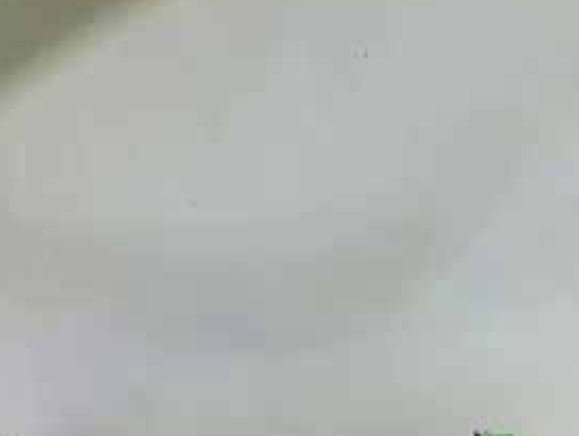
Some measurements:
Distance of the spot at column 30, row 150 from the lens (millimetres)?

Approximately 246 millimetres.

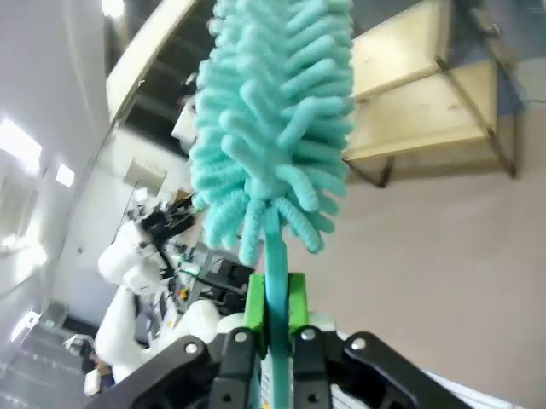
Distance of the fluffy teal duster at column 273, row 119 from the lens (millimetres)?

Approximately 117 millimetres.

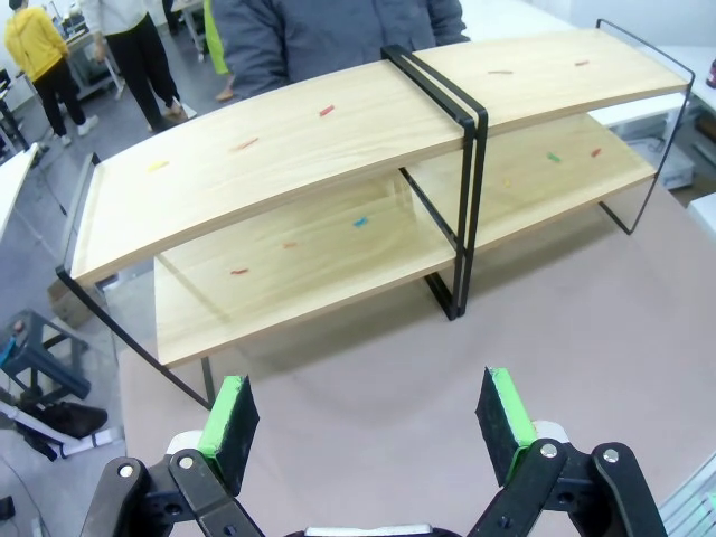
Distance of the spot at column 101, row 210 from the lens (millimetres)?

Approximately 373 millimetres.

